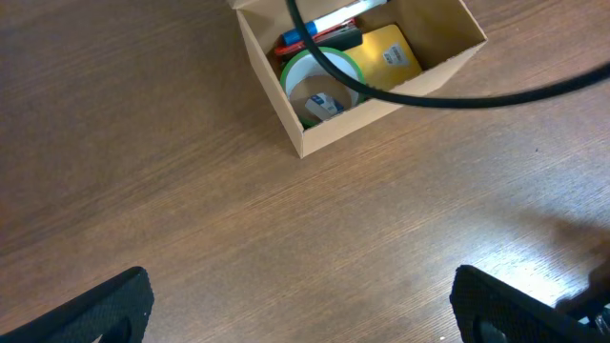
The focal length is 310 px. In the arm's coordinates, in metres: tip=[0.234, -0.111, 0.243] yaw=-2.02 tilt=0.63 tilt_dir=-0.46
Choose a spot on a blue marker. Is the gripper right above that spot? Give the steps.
Blue marker: at (339, 18)
Where the gripper would land: (302, 242)
Gap right in the picture ≈ 0.041 m
Gap up in the picture ≈ 0.252 m
Picture right, in the arm's axes = (cos(yaw), sin(yaw)) = (cos(-2.02), sin(-2.02)) = (-0.434, -0.901)
Picture up, in the arm's axes = (-sin(yaw), cos(yaw)) = (0.901, -0.434)
Move = gap right × picture right + gap up × picture up = 0.041 × (-0.434, -0.901) + 0.252 × (0.901, -0.434) = (0.209, -0.146) m
Goal = tip + move = (0.234, -0.111) + (0.209, -0.146) = (0.443, -0.257) m
Distance to move = √(0.209² + (-0.146)²) = 0.255 m
Lined up (within 0.02 m)? 0.255 ≥ 0.02, so no
